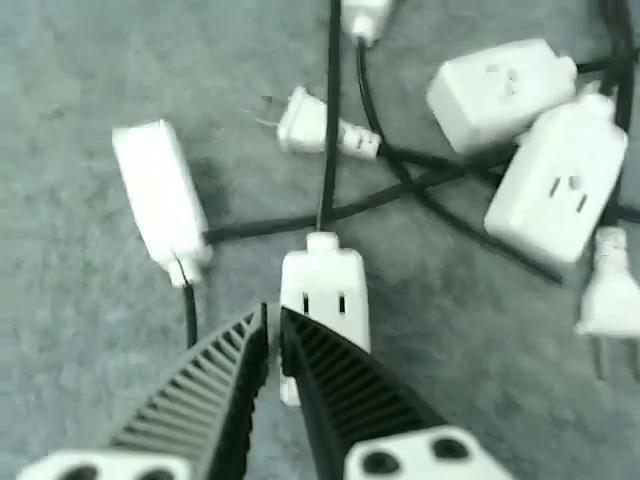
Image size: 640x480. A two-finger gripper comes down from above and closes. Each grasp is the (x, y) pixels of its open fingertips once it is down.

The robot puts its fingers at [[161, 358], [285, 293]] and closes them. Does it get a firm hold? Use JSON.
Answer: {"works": false, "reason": "misses"}

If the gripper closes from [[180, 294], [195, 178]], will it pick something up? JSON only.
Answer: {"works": false, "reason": "too_narrow"}

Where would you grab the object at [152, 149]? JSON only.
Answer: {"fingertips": [[130, 256], [245, 213]]}

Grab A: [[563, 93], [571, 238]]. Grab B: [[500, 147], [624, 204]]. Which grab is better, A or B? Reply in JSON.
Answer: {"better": "B", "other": "slips"}

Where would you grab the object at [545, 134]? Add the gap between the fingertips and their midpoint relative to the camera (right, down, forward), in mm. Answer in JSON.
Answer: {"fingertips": [[497, 131], [637, 196]], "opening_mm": 54, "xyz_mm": [89, -27, 162]}

